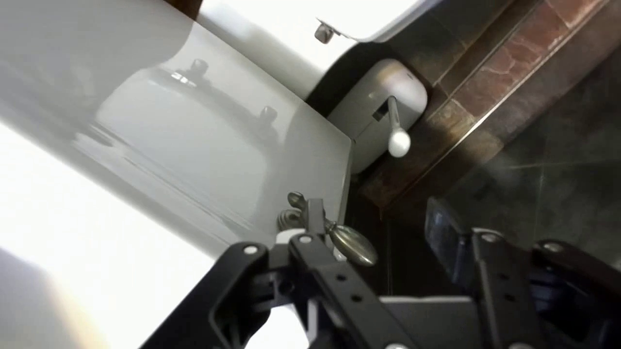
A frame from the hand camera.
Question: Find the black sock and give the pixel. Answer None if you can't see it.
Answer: None

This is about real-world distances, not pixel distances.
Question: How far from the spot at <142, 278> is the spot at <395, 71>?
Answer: My estimate is 69.4 cm.

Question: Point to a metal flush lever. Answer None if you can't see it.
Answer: <353, 245>

